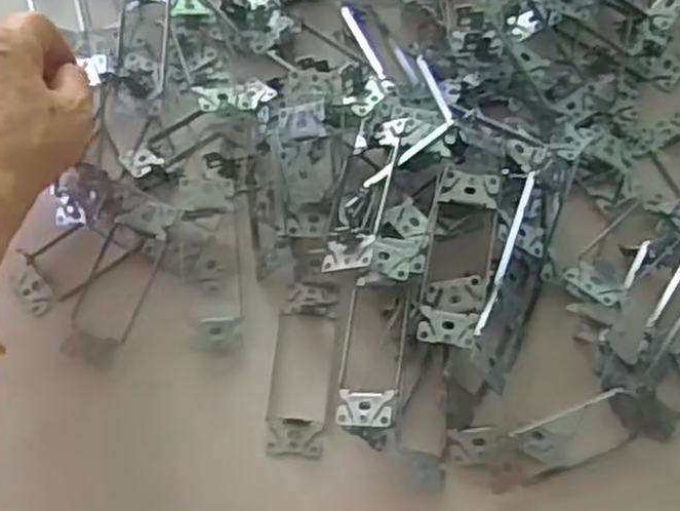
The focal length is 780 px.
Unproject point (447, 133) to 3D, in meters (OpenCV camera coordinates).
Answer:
(0.065, -0.071, 0.478)

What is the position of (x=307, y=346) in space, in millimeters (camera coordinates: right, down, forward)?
(-20, 57, 473)

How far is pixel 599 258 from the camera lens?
48.2cm

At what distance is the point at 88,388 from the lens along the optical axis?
462 millimetres

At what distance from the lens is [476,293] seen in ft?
1.480

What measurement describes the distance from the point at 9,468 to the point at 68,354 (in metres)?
0.074

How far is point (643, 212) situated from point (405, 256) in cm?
16.8

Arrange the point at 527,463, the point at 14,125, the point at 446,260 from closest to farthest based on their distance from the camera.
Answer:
the point at 14,125
the point at 527,463
the point at 446,260

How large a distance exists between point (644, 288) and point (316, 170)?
0.211m

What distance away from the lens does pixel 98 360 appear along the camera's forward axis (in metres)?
0.465

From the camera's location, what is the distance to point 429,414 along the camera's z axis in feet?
1.491

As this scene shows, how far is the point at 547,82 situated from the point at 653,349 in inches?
7.33

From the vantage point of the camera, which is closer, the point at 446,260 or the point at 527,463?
the point at 527,463

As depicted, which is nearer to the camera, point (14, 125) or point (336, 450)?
point (14, 125)

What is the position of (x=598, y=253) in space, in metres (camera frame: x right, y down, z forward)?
(0.161, 0.001, 0.484)

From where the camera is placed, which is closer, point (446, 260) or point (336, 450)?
point (336, 450)

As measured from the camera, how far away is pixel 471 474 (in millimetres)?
434

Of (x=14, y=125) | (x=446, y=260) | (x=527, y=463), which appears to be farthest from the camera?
(x=446, y=260)

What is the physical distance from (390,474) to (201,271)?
0.557ft

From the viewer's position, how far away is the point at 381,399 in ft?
1.402

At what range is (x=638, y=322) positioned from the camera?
0.452 m

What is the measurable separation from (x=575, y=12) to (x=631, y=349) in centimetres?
22.2

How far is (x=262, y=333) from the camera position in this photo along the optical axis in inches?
18.63
